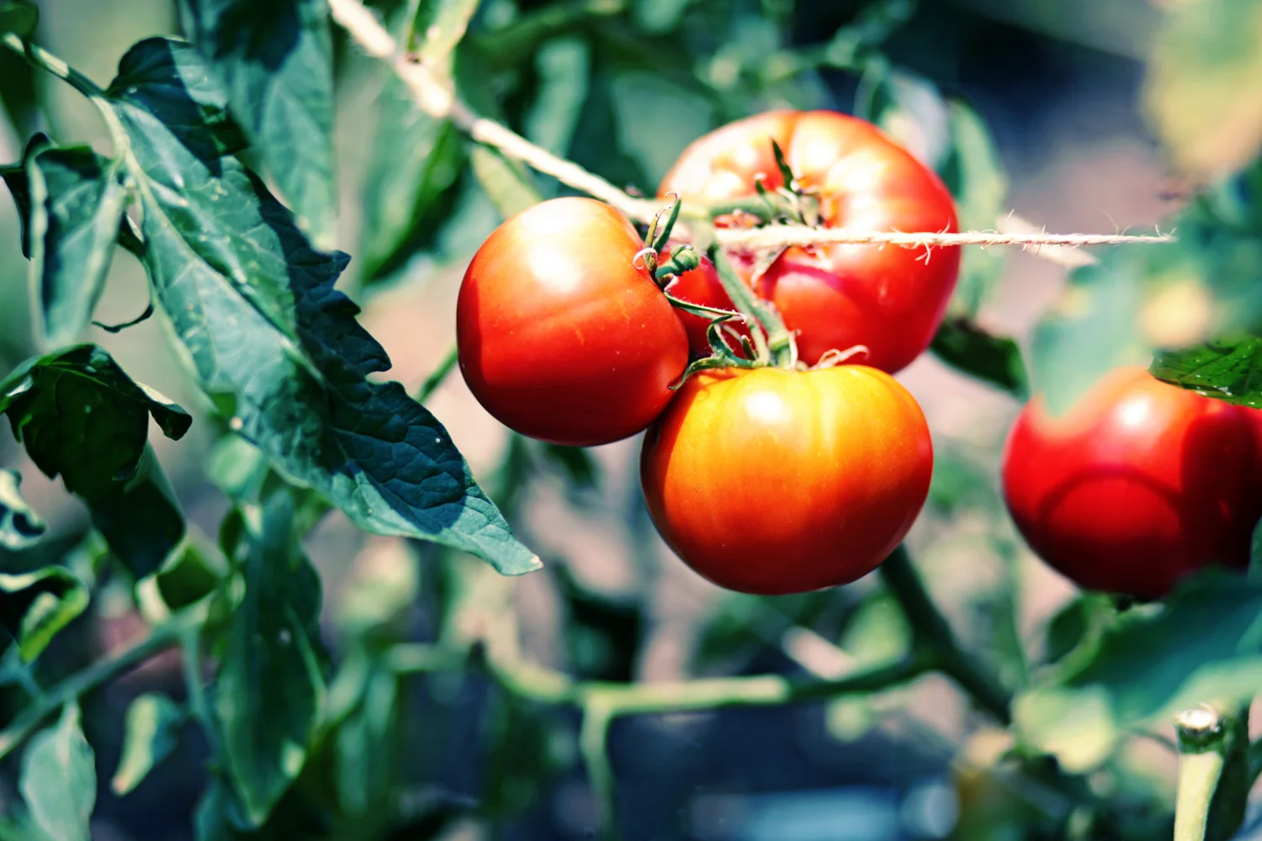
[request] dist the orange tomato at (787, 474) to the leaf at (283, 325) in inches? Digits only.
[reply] 4.6
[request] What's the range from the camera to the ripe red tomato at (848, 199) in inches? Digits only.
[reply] 15.0
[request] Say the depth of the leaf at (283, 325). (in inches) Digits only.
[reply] 13.3
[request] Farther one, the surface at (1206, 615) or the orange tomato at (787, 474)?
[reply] orange tomato at (787, 474)
